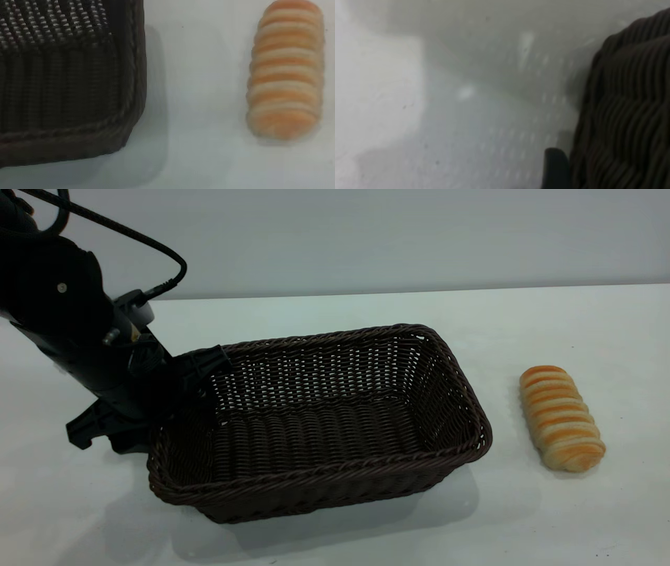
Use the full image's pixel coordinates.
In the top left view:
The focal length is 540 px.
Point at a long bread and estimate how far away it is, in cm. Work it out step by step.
Pixel: (286, 68)
Opposite edges: (249, 67), (323, 71)
Size in pixels = √((323 - 249)² + (71 - 67)²) = 74 px
Real size ≈ 6.3 cm
Distance from the camera = focal length × real size / size in pixels = 540 × 6.3 / 74 = 46.0 cm
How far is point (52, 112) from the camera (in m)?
0.546
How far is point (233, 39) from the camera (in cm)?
54.8
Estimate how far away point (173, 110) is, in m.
0.524
